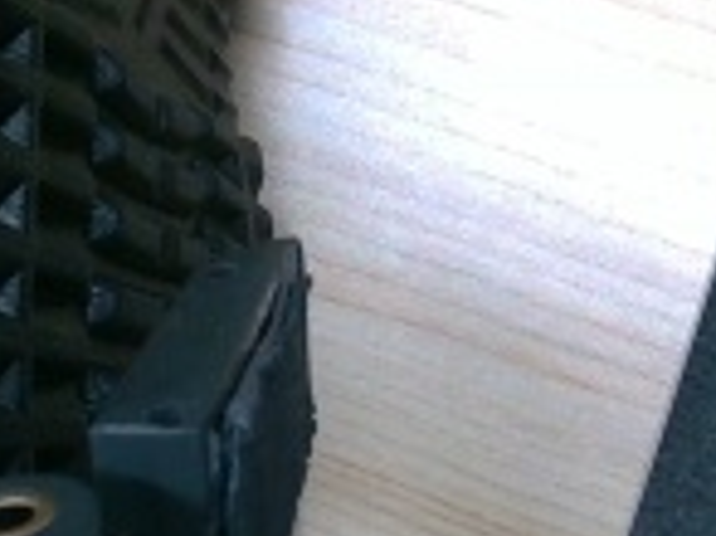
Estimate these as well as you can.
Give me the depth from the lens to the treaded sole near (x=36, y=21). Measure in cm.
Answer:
That's 12.2 cm.
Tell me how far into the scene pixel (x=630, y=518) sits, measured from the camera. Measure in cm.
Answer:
17.5 cm, roughly.
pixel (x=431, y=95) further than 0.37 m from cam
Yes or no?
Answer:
no
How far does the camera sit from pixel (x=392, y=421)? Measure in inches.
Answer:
It's 7.2 in away.
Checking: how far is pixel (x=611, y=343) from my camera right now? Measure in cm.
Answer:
It's 18.3 cm away.
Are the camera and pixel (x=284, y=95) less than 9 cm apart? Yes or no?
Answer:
no
